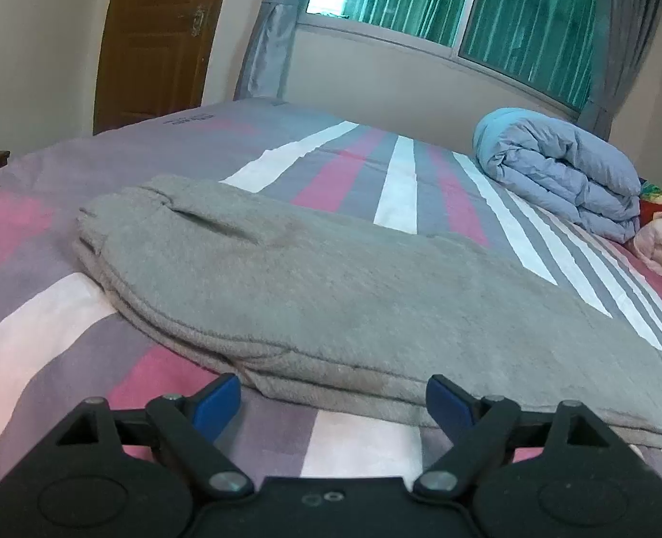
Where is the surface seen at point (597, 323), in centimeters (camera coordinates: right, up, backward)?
(29.8, -5.4, -31.9)

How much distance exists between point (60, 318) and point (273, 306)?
13.5 cm

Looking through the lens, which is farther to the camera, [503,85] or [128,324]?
[503,85]

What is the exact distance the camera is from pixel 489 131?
3.001ft

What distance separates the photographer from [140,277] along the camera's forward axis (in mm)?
185

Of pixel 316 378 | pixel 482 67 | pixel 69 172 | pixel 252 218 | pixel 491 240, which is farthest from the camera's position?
pixel 482 67

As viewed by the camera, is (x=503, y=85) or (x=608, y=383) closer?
(x=608, y=383)

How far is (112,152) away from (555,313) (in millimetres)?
585

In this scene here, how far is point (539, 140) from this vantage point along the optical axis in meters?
0.78

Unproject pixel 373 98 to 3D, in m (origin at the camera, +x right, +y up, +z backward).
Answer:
(0.188, 0.775, -1.500)

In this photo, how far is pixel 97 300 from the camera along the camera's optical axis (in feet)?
0.62

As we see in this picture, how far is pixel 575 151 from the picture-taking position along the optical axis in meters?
0.76

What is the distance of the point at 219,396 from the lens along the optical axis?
4.65 inches

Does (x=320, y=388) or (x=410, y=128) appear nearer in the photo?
(x=320, y=388)

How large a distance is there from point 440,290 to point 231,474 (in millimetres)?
253

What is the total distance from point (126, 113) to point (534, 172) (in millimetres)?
1823

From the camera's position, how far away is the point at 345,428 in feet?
0.52

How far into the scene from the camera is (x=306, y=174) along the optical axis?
1.634 ft

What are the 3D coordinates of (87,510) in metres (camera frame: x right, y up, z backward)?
(-0.043, -0.041, -0.041)

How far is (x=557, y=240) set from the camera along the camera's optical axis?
569 millimetres

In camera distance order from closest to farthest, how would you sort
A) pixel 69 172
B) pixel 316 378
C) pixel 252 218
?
pixel 316 378
pixel 252 218
pixel 69 172

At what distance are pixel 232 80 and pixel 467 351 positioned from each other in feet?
5.43

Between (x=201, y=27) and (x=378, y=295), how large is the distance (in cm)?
170.3
